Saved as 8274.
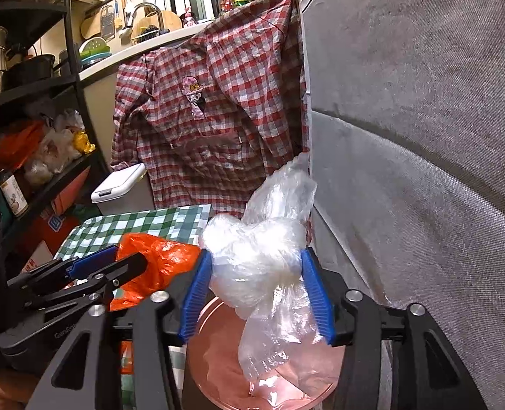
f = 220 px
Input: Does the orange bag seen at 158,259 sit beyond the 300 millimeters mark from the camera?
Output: Nope.
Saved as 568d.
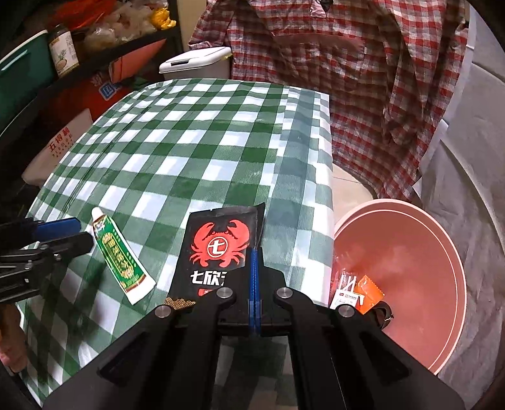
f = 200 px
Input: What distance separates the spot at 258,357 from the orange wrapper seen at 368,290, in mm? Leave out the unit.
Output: 291
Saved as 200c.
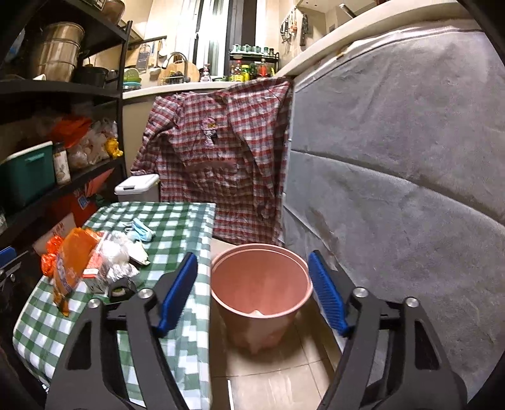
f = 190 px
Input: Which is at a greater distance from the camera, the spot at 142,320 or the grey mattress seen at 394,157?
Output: grey mattress seen at 394,157
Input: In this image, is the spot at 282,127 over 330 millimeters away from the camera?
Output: Yep.
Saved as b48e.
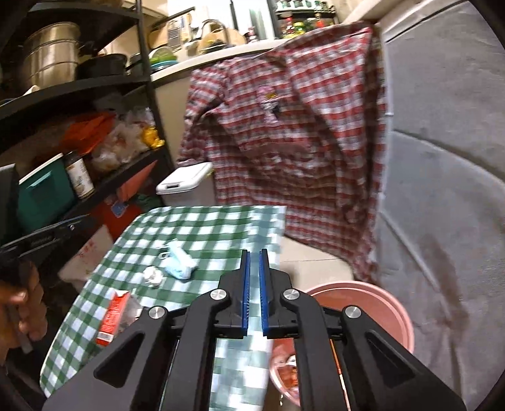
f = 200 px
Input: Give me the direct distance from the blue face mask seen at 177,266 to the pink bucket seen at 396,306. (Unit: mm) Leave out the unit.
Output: 431
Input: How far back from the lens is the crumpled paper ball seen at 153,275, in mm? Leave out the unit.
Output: 351
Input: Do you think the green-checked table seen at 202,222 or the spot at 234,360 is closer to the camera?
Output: spot at 234,360
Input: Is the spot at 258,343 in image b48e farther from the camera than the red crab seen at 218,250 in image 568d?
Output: Yep.
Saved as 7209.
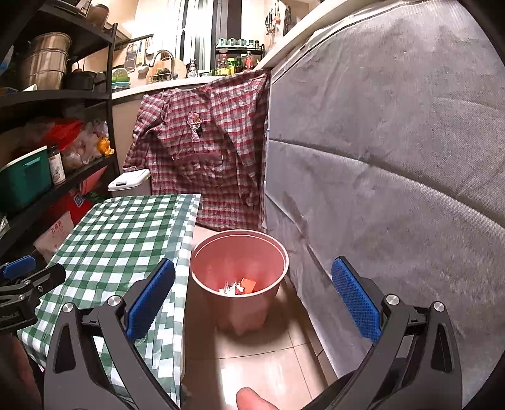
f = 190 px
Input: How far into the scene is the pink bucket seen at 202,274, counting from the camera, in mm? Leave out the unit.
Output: 519
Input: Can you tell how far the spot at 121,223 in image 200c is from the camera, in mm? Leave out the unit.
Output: 540
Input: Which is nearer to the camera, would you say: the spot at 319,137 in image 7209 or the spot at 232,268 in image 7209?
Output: spot at 319,137 in image 7209
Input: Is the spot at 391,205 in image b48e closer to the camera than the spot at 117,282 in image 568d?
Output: Nope.
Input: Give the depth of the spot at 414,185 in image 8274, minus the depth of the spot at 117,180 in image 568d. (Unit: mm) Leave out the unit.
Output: -68
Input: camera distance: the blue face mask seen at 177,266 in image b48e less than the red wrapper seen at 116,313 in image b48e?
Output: Nope.
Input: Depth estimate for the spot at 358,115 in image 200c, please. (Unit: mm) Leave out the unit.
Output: 267
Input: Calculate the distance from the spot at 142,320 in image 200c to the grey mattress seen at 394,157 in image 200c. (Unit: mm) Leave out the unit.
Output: 296
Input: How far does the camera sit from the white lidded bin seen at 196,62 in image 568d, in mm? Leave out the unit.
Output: 453
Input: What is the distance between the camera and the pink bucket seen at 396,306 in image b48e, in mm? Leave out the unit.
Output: 252
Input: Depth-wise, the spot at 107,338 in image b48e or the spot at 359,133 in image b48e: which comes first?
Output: spot at 107,338 in image b48e
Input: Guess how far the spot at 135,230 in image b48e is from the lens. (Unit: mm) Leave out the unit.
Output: 542
